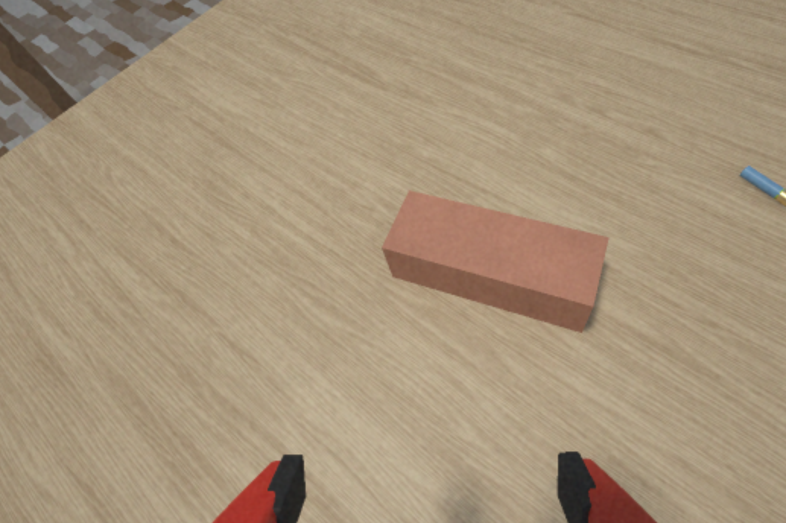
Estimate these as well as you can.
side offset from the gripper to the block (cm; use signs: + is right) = 5.1
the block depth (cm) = 34.8
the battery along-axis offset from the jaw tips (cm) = 28.8
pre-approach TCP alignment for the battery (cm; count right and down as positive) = [27.8, -5.5]
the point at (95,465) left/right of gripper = left
